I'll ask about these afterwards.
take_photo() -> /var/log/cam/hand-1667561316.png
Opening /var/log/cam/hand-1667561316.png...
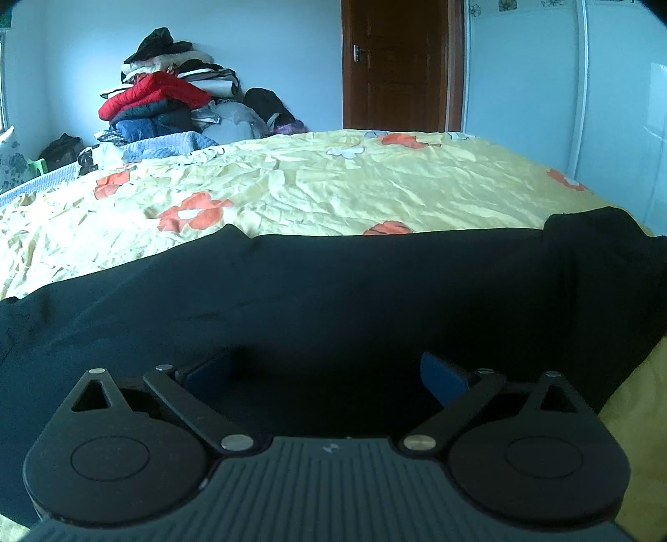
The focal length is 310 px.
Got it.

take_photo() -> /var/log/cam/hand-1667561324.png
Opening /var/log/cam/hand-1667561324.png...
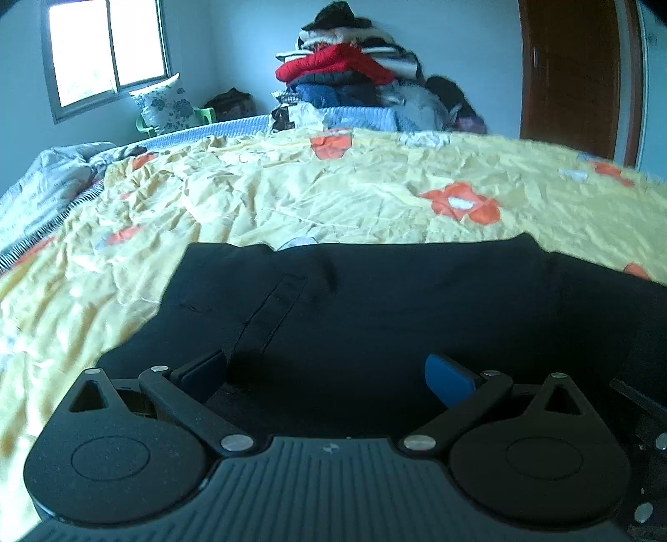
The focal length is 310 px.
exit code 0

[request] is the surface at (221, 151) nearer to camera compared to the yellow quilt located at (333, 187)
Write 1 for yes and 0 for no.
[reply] 0
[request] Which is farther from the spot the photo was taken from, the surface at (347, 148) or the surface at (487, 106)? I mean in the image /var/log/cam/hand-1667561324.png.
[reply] The surface at (487, 106)
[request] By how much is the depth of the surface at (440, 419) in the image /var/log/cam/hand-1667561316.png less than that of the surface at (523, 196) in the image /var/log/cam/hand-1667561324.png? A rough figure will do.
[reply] 0.25 metres
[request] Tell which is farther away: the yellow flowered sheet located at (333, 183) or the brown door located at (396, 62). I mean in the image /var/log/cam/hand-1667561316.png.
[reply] The brown door
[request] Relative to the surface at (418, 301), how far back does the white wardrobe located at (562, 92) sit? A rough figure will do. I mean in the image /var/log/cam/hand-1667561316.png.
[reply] Around 0.45 metres
